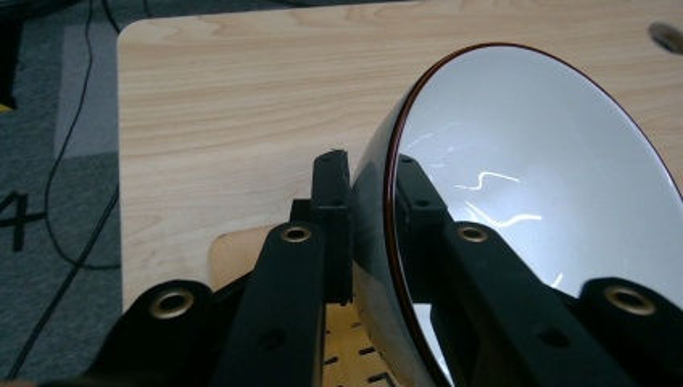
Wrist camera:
1. How long would a straight line from the point at (140, 194) to the point at (74, 266) be in inches?
30.1
2. Quick one: depth of the point at (377, 221) in inches?
3.5
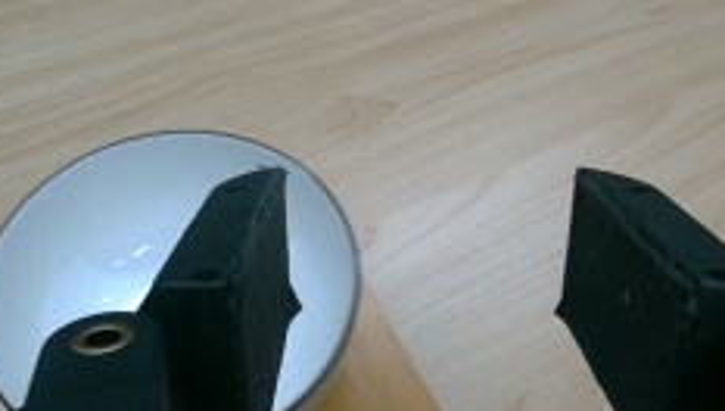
3. How long would a straight line from the point at (505, 238) to the point at (710, 368) be in inches?
9.0
4. Quick one: depth of the point at (4, 122) in inches?
13.3
